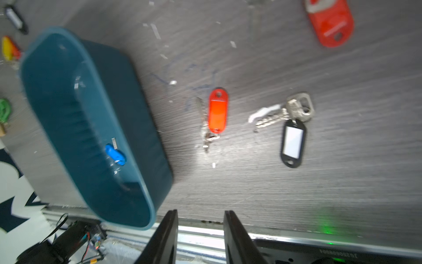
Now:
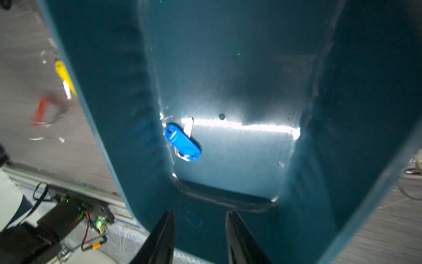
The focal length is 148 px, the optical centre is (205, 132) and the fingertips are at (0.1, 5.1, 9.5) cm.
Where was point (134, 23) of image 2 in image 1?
[74, 99]
